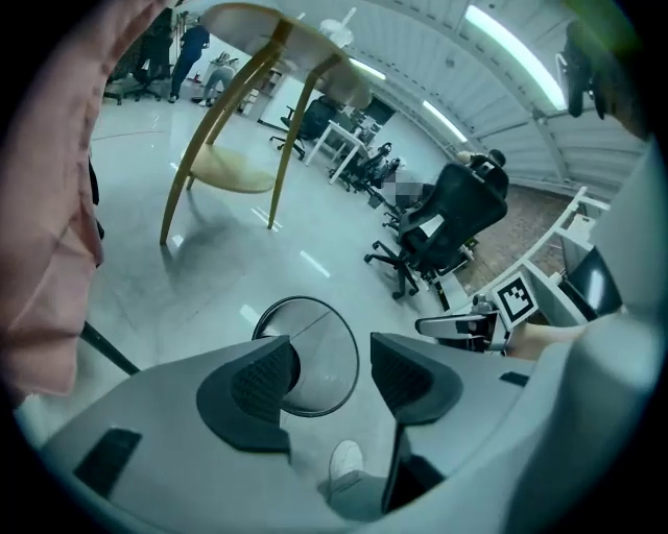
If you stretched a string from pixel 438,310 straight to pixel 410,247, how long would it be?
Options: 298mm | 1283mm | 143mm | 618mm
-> 1283mm
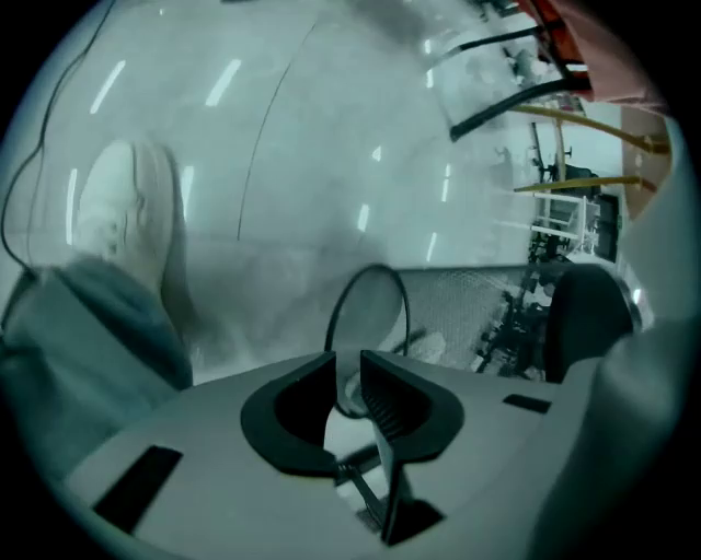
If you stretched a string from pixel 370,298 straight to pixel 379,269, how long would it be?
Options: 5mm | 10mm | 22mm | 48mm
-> 48mm
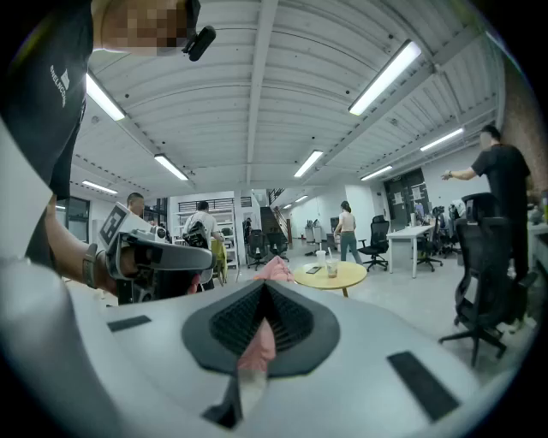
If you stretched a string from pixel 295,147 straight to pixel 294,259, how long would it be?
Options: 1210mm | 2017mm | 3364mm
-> 3364mm
